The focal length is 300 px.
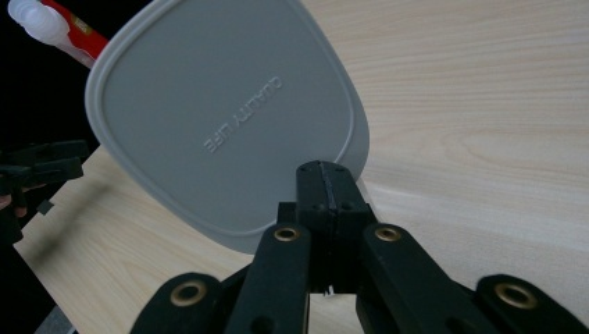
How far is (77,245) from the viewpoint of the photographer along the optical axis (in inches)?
14.77

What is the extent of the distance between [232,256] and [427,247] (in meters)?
0.151

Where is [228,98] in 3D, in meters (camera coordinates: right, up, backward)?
(-0.020, 0.021, -0.094)

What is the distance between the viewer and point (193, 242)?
284mm

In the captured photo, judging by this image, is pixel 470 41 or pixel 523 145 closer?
pixel 523 145

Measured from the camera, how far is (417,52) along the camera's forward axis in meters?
0.307

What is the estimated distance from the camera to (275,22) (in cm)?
9.0

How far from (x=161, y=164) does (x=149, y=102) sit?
0.77 inches

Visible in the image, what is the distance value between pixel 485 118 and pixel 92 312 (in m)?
0.386

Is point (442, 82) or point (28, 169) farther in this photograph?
point (28, 169)

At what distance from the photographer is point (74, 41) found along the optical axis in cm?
18.5

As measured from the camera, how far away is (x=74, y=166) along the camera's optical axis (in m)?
0.345

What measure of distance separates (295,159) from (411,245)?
5.9cm

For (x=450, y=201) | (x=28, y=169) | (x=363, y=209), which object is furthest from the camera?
(x=28, y=169)

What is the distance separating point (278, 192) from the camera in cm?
12.0

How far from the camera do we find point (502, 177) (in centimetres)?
19.2

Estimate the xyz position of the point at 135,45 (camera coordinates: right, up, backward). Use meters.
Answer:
(-0.043, 0.033, -0.082)
